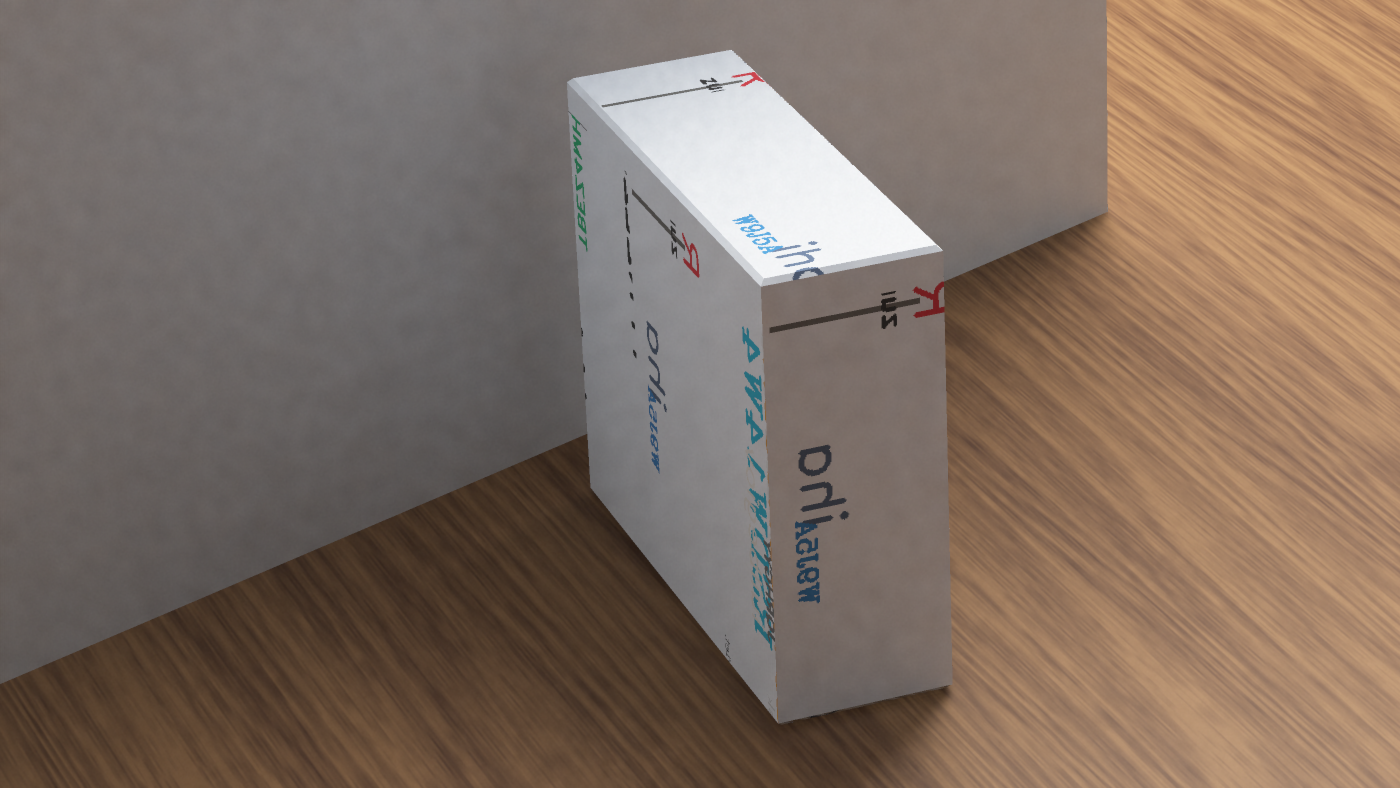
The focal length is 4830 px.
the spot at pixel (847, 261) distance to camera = 68.1 centimetres
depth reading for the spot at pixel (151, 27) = 71.1 centimetres
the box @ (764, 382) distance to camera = 68.3 centimetres
